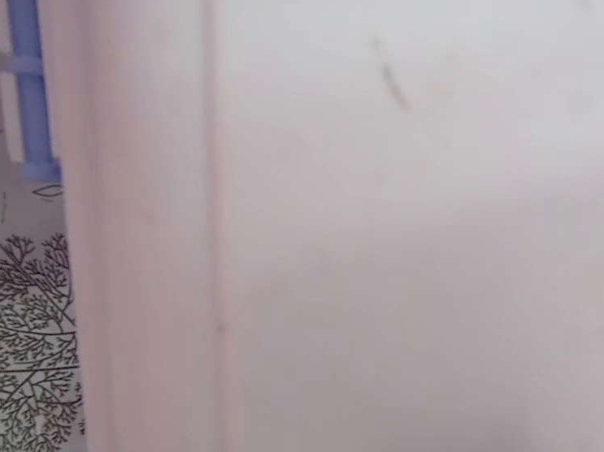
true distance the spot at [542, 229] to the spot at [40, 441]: 16 centimetres
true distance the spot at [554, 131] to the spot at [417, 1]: 2 centimetres
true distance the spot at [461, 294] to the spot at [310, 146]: 2 centimetres
